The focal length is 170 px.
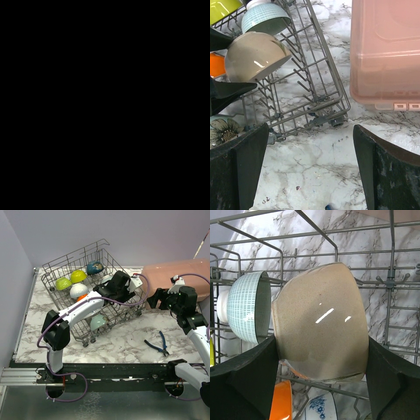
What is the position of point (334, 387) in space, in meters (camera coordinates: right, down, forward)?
(0.040, 0.143, 0.336)

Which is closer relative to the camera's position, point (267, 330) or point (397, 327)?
point (397, 327)

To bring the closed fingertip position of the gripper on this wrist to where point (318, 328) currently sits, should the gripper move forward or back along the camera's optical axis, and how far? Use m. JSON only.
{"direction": "back", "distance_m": 0.027}

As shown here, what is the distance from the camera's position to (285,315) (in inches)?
5.20

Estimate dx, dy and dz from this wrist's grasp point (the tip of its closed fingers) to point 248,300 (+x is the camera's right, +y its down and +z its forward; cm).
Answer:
(-8.8, -3.9, 7.0)

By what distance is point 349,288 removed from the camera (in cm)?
12.2

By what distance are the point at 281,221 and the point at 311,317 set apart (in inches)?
13.09

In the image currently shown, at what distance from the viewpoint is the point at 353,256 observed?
1.016 ft

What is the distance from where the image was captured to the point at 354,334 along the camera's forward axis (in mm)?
118

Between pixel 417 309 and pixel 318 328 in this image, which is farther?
pixel 417 309

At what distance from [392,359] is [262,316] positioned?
258 millimetres

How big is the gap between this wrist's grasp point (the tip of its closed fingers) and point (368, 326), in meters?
0.179

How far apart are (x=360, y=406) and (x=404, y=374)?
0.297 meters

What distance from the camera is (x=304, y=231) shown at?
1.156ft

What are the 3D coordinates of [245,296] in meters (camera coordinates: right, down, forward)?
(-0.085, -0.022, 0.220)

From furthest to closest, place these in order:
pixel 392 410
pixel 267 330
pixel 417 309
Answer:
pixel 267 330, pixel 417 309, pixel 392 410

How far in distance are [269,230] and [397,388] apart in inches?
16.27

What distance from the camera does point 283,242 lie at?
0.377 m

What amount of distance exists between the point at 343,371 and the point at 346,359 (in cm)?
1.1

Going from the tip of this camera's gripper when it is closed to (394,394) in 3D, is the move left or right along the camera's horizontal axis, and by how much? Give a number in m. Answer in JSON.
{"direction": "right", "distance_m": 0.029}

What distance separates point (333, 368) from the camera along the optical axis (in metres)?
0.127

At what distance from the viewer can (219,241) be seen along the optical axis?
1.449ft

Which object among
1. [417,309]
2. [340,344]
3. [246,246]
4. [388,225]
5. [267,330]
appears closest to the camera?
[340,344]

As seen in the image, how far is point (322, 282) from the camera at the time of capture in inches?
5.06

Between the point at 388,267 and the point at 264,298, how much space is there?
220mm

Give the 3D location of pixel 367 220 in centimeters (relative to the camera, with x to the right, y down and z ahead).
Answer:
(9.2, -16.7, 29.6)

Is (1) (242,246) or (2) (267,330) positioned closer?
(2) (267,330)
